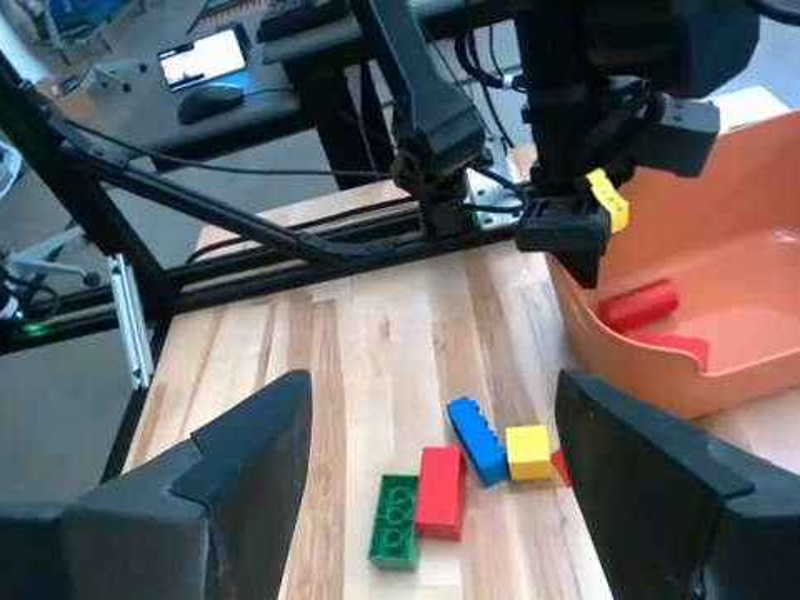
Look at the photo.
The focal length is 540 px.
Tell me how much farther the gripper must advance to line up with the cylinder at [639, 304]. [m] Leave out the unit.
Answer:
0.347
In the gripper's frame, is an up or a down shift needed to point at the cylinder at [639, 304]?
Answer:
down
